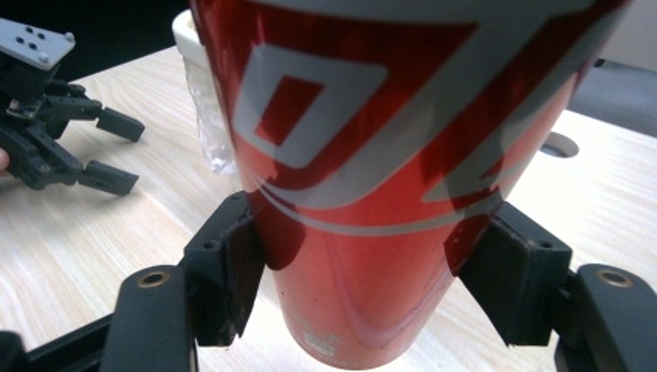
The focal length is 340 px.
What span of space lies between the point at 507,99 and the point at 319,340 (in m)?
0.079

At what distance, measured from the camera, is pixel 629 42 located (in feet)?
3.936

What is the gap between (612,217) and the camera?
289 mm

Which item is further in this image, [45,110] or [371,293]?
[45,110]

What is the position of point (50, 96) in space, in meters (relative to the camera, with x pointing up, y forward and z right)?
(0.080, 0.299, -0.248)

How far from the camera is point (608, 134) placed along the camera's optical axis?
37.8 centimetres

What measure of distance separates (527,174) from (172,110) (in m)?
0.401

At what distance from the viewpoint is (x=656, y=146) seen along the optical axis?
36.1 centimetres

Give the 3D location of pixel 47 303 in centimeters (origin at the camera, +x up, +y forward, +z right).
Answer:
(-8.2, 23.4, -19.6)

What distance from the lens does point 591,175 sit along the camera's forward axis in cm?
32.7

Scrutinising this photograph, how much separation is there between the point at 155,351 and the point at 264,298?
19.8 cm

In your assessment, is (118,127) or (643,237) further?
(118,127)

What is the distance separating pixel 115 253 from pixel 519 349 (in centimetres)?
29.8

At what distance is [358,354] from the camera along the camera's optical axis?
0.315ft

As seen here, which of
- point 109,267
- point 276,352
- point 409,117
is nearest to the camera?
point 409,117

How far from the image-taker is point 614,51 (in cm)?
124.2

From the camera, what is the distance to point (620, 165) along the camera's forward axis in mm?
339

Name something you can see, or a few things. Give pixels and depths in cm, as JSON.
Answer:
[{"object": "red can", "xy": [364, 155], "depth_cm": 4.7}, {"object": "bin", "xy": [185, 30], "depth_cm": 20.6}]
